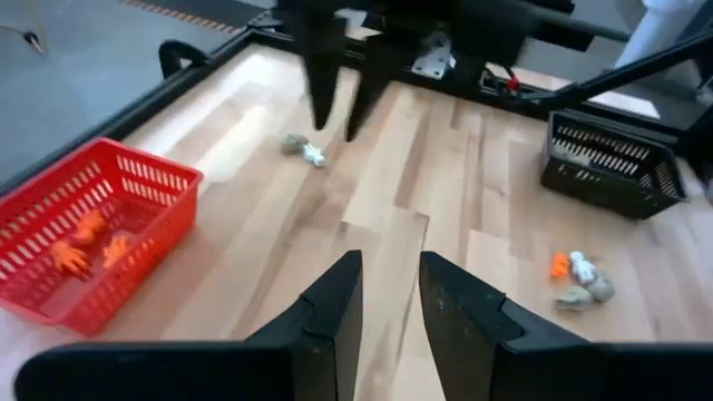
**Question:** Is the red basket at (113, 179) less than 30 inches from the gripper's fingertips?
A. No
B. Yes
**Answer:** B

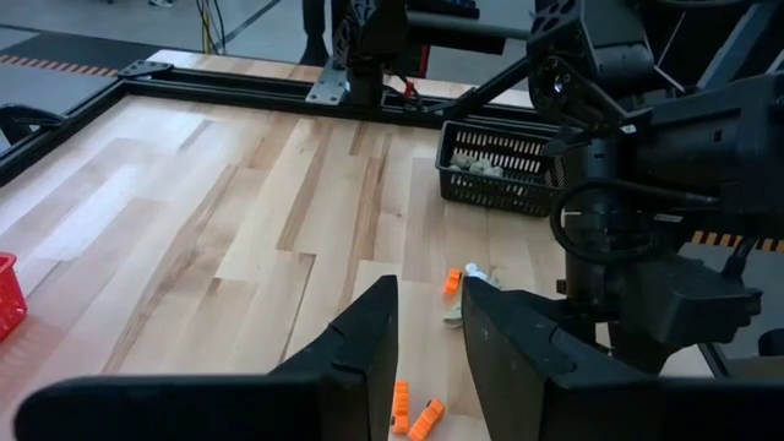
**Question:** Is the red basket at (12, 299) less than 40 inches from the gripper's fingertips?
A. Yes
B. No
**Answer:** A

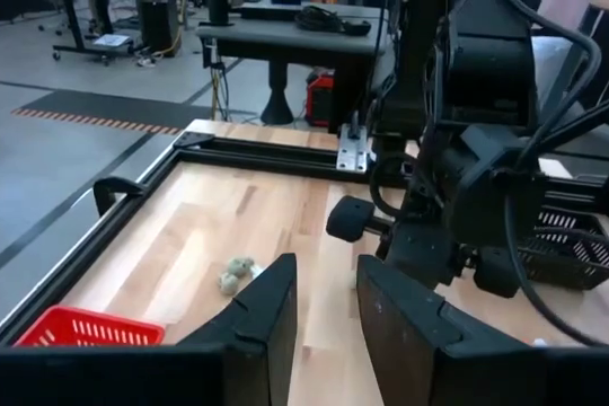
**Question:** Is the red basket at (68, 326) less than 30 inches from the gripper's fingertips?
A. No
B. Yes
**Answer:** B

